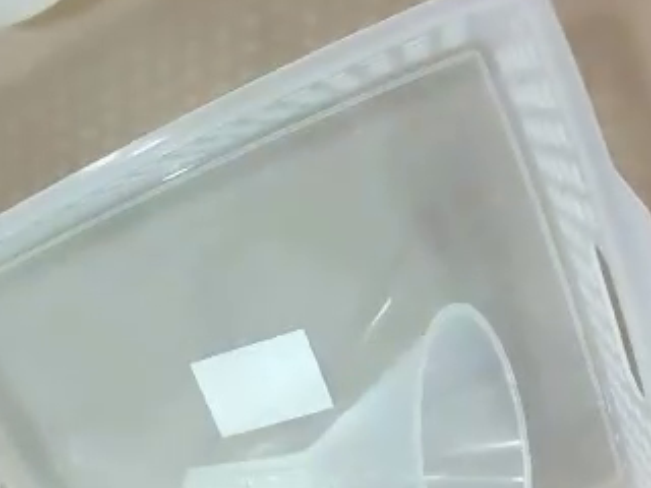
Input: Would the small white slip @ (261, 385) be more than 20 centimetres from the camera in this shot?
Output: Yes.
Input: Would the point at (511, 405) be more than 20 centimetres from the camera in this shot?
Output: Yes.
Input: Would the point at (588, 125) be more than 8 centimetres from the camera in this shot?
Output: Yes.
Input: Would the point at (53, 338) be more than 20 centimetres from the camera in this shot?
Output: Yes.
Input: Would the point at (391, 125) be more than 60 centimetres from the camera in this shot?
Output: No.
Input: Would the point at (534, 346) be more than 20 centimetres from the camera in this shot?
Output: Yes.
